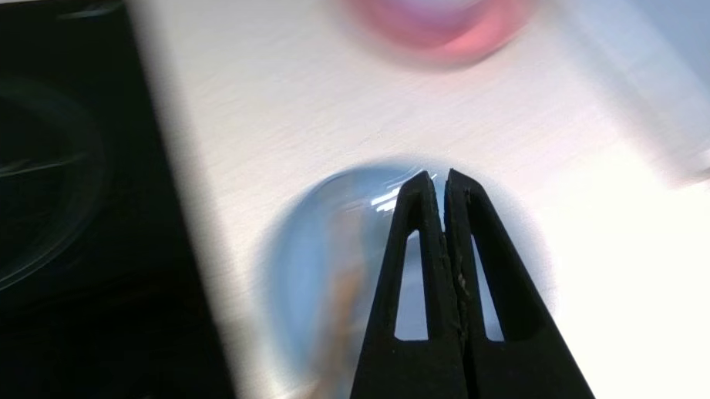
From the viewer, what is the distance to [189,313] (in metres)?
0.342

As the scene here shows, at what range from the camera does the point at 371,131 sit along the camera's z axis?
44.4 cm

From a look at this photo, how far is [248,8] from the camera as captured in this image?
19.60 inches

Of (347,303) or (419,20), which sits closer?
(347,303)

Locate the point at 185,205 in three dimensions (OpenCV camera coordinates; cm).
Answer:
(-12.6, 0.4, 38.2)

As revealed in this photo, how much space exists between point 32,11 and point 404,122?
13.18 inches

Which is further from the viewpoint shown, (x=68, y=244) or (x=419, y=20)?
(x=419, y=20)

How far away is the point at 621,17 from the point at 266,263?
15.90 inches

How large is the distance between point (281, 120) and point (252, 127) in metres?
0.026

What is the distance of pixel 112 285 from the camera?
34.3 cm

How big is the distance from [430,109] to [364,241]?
0.534ft

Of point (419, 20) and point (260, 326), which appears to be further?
point (419, 20)

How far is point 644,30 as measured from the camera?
1.454 feet

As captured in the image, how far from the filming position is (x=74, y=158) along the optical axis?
1.261 feet

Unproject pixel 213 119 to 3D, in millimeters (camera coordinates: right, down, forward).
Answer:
(-117, -66, 426)

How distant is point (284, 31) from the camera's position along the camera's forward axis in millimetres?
489

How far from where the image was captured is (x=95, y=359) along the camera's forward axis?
320 millimetres

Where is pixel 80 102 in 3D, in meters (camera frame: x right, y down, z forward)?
(-0.215, -0.076, 0.409)

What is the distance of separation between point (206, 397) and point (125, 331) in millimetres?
69

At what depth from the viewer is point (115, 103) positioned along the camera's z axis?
1.365ft
